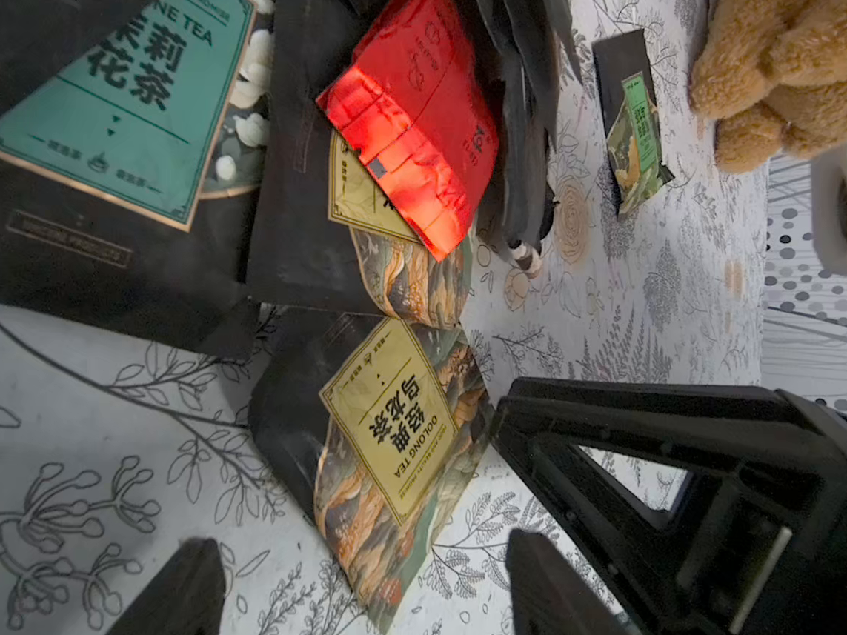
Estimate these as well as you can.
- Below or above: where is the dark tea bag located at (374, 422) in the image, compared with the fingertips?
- Above
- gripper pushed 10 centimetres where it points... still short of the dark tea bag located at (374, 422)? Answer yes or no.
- No
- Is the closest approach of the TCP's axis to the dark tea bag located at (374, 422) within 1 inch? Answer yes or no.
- Yes
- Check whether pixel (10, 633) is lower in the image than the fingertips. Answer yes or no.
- Yes
